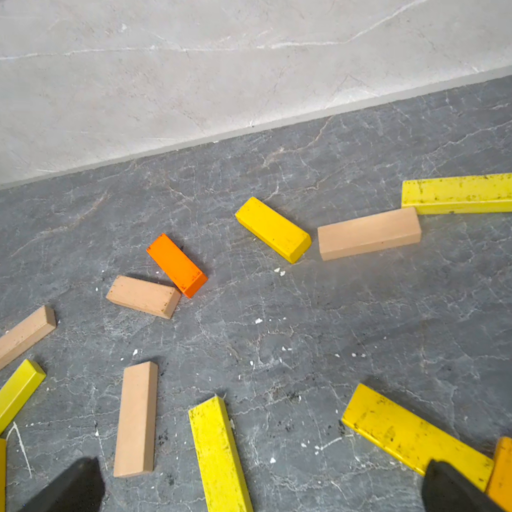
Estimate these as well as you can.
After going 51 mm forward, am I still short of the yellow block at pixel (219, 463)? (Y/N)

Y

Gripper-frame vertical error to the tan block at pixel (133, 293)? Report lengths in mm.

86 mm down

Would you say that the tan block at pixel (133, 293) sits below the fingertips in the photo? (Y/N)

N

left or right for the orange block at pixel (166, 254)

left

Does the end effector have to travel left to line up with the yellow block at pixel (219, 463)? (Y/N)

Y

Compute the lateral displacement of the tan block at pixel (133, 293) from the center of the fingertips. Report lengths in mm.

150 mm to the left

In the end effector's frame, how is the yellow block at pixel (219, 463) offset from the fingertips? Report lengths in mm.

38 mm to the left, 143 mm down, 111 mm forward

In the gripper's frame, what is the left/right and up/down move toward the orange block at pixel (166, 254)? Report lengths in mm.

117 mm to the left, 54 mm down

